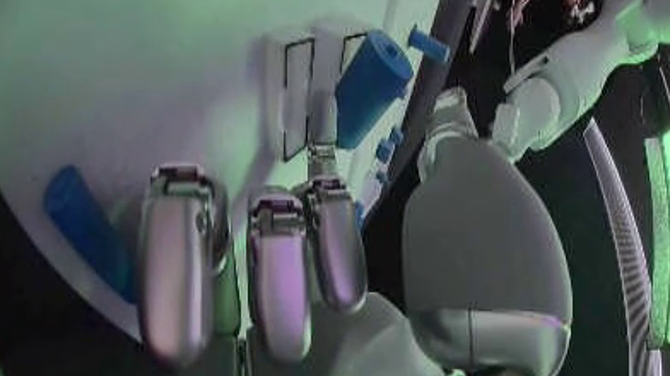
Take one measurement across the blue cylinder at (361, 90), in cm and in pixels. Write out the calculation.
True size ≈ 3.1 cm
Edges: (341, 79), (390, 107)
Apparent size = √((390 − 341)² + (107 − 79)²) = 56 px
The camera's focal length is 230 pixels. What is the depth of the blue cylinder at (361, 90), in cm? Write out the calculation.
Distance = focal length × true size / apparent size = 230 × 3.1 / 56 = 12.7 cm
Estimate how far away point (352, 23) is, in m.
0.139
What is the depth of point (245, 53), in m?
0.085
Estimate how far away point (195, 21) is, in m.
0.061
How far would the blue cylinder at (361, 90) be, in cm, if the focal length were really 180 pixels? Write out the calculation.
Distance = focal length × true size / apparent size = 180 × 3.1 / 56 = 10.0 cm
